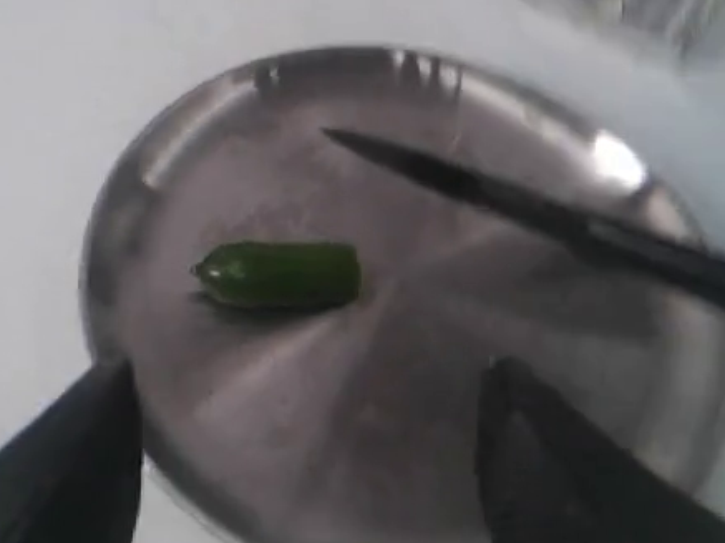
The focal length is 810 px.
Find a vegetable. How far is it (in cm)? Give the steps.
Pixel: (279, 276)
Endpoints: (194, 274), (360, 274)
Apparent size = 360 - 194 = 166 px
Actual size ≈ 6.4 cm
Distance from the camera = focal length × actual size / apparent size = 810 × 6.4 / 166 = 31.2 cm
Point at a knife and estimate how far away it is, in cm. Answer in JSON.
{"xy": [520, 211], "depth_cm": 35.7}
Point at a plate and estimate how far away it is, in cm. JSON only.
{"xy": [272, 487], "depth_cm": 28.0}
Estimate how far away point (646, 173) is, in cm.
36.8
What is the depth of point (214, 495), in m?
0.276
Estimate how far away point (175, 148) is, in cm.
36.0
